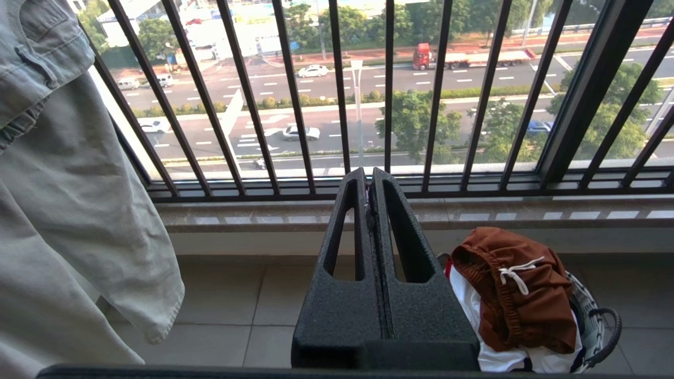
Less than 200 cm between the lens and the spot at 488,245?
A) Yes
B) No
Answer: A) Yes
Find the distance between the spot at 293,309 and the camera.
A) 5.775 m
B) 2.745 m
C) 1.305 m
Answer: C) 1.305 m
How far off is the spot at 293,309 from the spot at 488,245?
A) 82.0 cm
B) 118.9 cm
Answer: A) 82.0 cm
